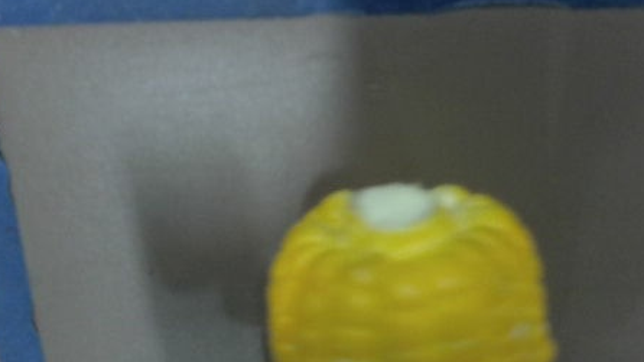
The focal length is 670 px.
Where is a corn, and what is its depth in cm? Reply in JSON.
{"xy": [412, 345], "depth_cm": 11.4}
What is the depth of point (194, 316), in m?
0.15
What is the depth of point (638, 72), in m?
0.14
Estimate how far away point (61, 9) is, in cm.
12.9
